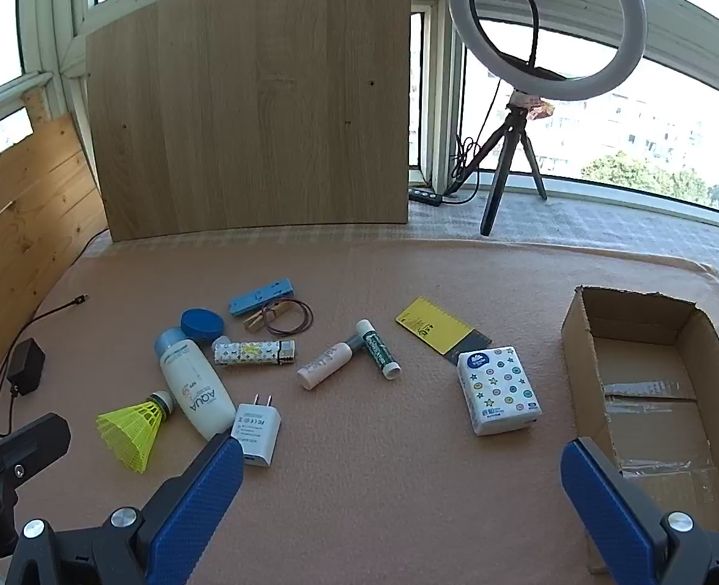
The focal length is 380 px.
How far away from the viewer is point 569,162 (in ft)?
2.008

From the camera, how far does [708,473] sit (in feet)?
0.660

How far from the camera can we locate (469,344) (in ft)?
1.183

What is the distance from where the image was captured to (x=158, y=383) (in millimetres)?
352

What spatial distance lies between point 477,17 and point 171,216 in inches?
22.00

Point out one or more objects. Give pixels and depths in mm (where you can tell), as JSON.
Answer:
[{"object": "cardboard box", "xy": [713, 384], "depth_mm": 244}, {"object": "ring light", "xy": [545, 11]}, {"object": "pink blanket", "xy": [398, 516], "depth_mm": 240}, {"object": "checked cloth", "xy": [673, 235], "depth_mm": 524}]

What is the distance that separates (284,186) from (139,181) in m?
0.272

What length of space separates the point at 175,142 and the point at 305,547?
0.571 metres

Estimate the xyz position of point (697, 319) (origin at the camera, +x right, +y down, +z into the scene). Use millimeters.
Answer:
(364, 18, 288)

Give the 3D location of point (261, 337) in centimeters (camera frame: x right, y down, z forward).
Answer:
(-10.5, 4.6, 39.2)

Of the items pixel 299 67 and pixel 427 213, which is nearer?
pixel 299 67

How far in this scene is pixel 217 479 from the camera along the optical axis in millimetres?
89

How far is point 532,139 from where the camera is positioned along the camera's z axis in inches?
23.60

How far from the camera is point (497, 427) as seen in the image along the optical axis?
273mm

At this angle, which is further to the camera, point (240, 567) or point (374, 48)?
point (374, 48)

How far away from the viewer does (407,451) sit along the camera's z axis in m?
0.282

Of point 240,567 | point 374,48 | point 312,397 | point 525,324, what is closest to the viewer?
point 240,567
